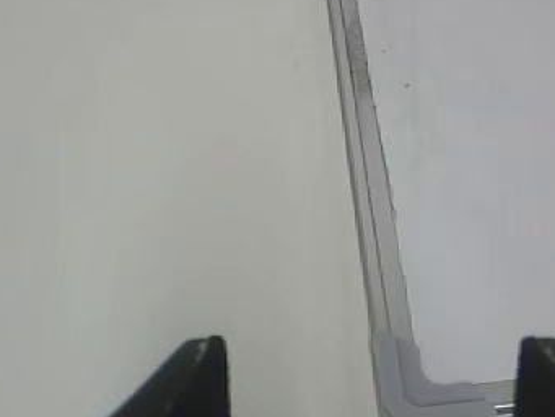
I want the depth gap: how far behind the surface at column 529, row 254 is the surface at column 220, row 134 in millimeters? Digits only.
78

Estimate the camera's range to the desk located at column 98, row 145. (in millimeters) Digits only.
467

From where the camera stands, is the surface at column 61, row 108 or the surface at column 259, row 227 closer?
surface at column 259, row 227

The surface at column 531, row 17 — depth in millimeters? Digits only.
479

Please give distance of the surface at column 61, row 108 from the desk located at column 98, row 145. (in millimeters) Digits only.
42

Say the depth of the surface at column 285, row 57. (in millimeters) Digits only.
490

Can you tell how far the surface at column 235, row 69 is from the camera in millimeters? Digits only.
490

